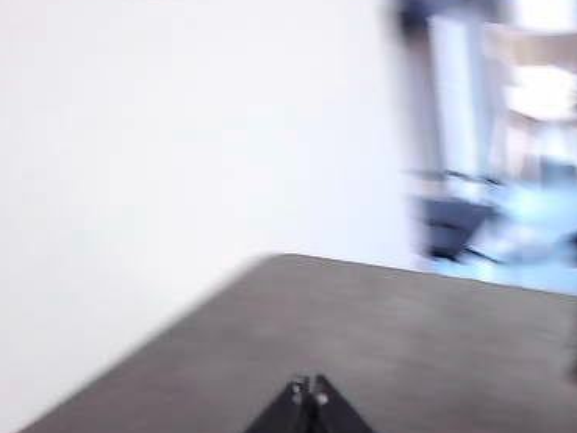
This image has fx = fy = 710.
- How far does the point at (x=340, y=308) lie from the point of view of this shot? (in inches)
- About 40.9 in.
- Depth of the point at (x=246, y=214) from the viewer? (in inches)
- Roughly 47.4 in from the viewpoint.
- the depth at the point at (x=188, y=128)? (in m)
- 1.077 m.
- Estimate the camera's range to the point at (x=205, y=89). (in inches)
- The point at (x=205, y=89) sits about 43.5 in away.
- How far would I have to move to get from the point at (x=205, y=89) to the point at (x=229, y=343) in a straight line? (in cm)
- Looks like 39.1 cm.
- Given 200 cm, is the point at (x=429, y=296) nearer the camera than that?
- yes
